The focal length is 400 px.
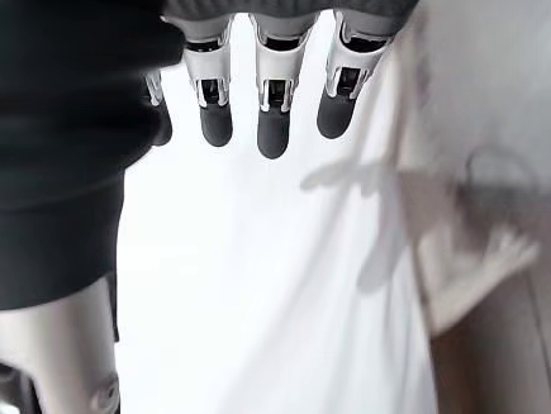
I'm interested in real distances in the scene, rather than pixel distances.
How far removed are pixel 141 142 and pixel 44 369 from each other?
2.12 inches

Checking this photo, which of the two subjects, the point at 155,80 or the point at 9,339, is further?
the point at 155,80

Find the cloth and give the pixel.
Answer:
[290, 379]

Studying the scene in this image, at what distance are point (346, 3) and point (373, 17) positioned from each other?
0.79 inches

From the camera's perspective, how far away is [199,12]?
0.331 ft

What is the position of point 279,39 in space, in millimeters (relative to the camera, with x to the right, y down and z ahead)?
(1, -59, 150)

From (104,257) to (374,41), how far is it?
0.109 meters

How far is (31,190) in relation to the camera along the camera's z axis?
58 mm

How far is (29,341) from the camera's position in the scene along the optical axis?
75 millimetres

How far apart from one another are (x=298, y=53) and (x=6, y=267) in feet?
0.431

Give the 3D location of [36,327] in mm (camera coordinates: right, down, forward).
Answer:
(-49, 24, 74)

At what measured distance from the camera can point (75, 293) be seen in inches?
3.06

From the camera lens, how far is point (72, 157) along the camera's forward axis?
5.8 centimetres

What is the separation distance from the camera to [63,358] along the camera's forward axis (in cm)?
8.0

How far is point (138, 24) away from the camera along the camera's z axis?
6.4cm

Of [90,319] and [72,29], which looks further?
[90,319]

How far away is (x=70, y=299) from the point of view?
77 millimetres

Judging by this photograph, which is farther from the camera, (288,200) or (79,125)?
(288,200)
